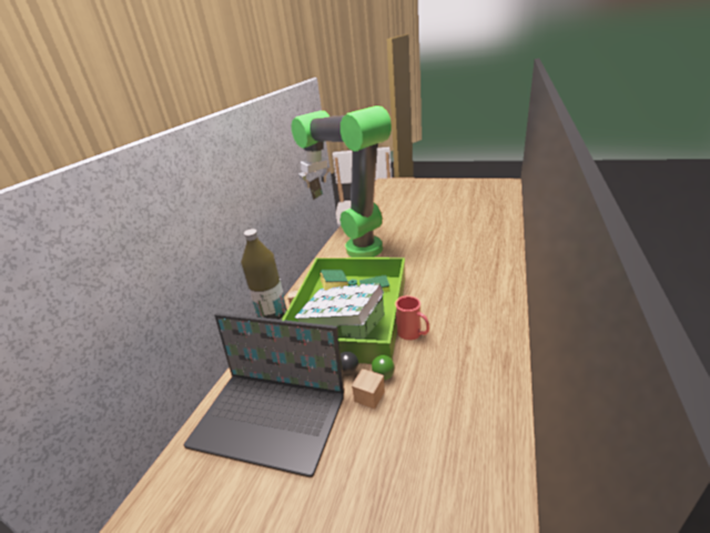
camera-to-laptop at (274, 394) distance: 929 millimetres
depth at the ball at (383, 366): 917 millimetres
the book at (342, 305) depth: 1025 millimetres
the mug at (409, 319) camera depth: 1019 millimetres
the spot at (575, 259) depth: 534 millimetres
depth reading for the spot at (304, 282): 1220 millimetres
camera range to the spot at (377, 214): 1412 millimetres
